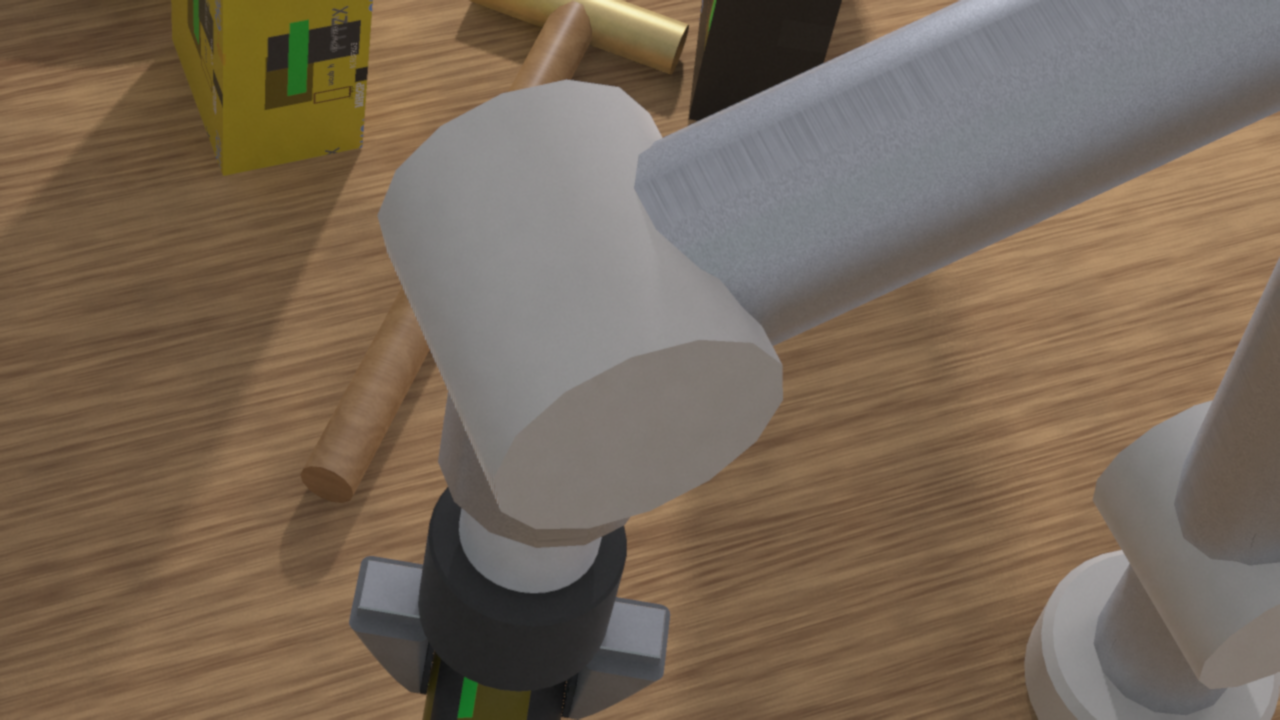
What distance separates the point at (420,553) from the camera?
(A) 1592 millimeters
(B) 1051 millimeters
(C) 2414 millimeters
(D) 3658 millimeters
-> B
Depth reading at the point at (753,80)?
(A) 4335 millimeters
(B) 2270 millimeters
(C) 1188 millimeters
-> C
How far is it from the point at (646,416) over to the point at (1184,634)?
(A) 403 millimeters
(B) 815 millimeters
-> A
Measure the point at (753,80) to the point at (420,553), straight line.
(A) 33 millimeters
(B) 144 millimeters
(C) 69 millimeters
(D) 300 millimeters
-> D
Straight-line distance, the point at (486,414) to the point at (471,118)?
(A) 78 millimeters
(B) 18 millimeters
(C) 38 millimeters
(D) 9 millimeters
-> A
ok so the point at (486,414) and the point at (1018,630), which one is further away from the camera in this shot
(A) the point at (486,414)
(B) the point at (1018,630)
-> B
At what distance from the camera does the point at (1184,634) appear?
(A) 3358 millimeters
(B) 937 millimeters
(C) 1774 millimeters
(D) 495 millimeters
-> B
